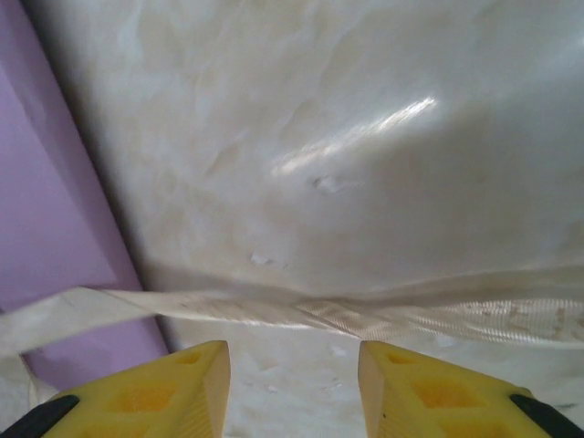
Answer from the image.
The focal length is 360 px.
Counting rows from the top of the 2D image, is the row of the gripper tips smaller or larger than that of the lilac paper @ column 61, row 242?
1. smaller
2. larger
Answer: 2
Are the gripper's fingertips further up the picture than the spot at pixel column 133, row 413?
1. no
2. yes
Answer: 2
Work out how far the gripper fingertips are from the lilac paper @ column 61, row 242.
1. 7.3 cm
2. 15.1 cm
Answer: 2
